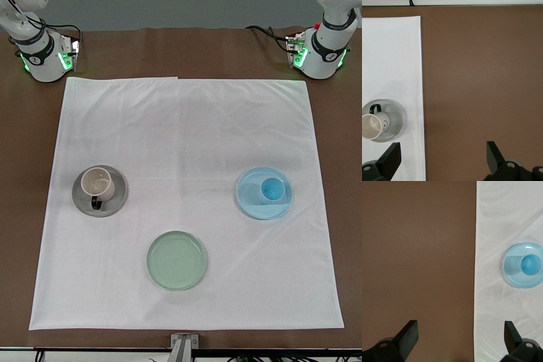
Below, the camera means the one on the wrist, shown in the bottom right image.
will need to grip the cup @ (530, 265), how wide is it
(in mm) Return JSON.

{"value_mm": 82}

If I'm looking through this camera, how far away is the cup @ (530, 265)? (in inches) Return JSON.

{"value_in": 23.0}

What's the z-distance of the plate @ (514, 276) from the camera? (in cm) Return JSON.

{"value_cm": 59.6}

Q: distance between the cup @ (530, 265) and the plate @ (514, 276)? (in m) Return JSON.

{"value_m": 0.080}

